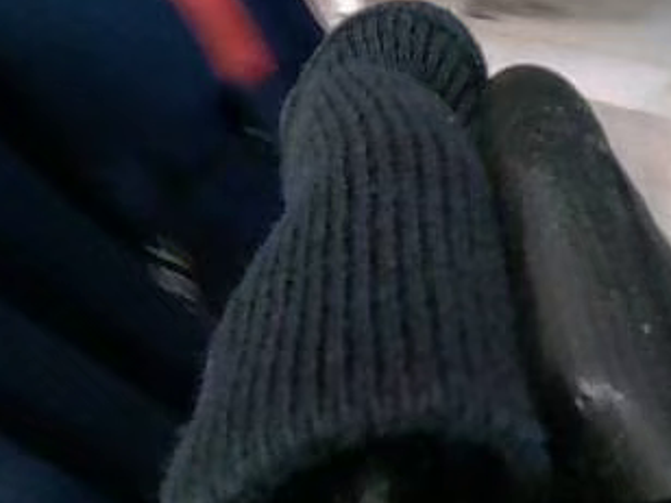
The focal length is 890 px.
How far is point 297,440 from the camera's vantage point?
8.2 cm

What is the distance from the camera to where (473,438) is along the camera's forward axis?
0.275 feet

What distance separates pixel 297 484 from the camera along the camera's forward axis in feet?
0.27

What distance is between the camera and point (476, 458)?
0.278ft

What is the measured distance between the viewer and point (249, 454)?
0.276 feet
